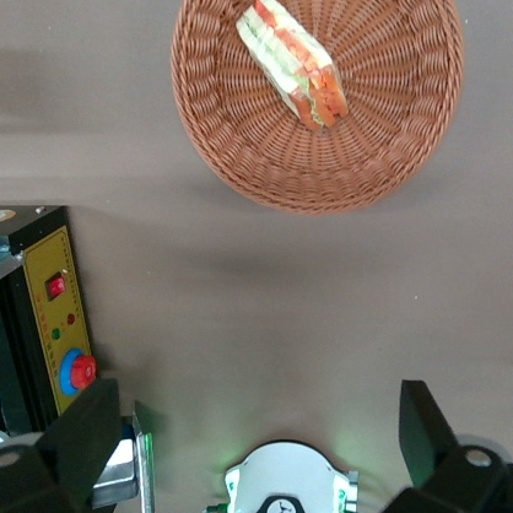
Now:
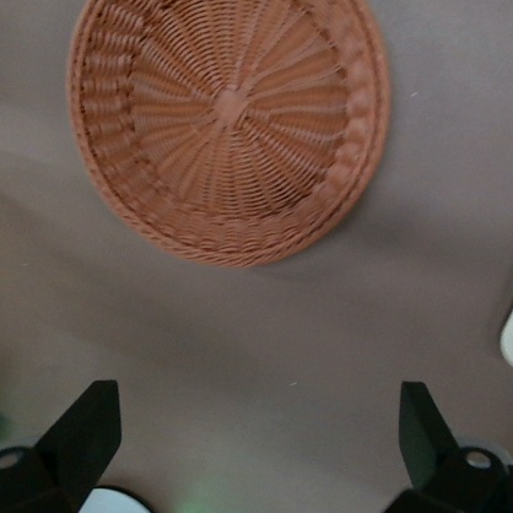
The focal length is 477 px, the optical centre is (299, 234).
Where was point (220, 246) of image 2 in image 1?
[340, 195]
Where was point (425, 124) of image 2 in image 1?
[481, 43]
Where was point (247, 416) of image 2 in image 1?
[382, 339]
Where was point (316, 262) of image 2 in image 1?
[413, 187]
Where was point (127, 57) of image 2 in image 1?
[211, 57]
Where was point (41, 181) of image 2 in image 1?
[148, 192]
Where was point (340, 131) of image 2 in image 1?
[415, 69]
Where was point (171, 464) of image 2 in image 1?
[323, 403]
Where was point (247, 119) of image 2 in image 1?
hidden
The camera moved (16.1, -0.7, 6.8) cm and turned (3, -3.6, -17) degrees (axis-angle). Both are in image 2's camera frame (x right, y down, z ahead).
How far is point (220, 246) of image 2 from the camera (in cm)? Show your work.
In image 1: (340, 195)
Lens distortion: small
With the camera's turn undone = (340, 195) rotated by (-3, 3.6, 17) degrees = (376, 238)
Disparity in x = 376 - 220 = 156 px
Pixels from centre = 376 - 299 = 77 px
Depth = (focal length * move right - pixels from centre * move ahead) / disparity = (477 * 16.1 - 77 * 6.8) / 156 = (7679.7 - 523.6) / 156 = 7156.1 / 156 = 45.9 cm
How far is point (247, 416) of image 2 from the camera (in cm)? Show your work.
In image 1: (382, 339)
Lens distortion: small
With the camera's turn undone = (382, 339) rotated by (-3, 3.6, 17) degrees = (375, 391)
Disparity in x = 375 - 247 = 128 px
Pixels from centre = 375 - 299 = 76 px
Depth = (focal length * move right - pixels from centre * move ahead) / disparity = (477 * 16.1 - 76 * 6.8) / 128 = (7679.7 - 516.8) / 128 = 7162.9 / 128 = 56.0 cm
